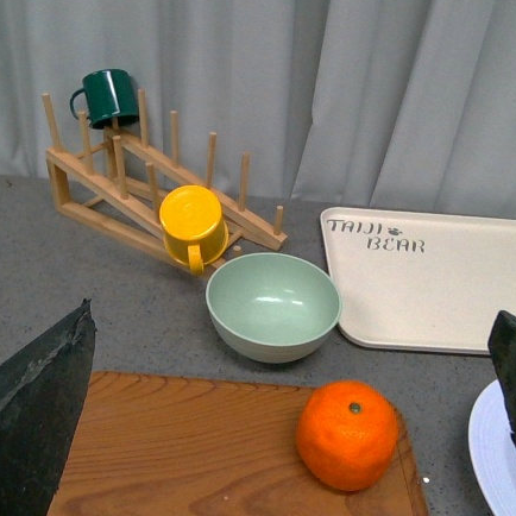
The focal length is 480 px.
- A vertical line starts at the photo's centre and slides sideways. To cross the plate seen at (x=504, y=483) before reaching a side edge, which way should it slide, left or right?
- Right
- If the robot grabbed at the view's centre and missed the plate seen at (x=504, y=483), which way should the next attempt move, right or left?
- Right
